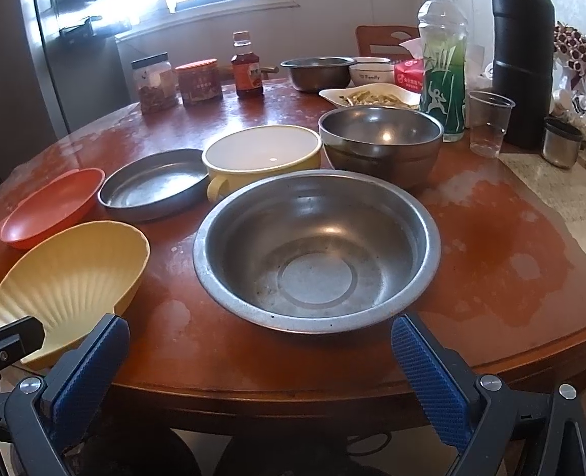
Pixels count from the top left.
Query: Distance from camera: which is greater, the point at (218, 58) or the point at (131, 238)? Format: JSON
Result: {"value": "point at (218, 58)"}
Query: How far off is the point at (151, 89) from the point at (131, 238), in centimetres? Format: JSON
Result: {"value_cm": 56.7}
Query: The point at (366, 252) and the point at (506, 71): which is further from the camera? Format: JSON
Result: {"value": "point at (506, 71)"}
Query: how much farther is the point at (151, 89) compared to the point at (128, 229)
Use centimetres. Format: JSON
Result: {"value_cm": 39.6}
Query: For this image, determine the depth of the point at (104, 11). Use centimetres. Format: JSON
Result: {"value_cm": 93.4}
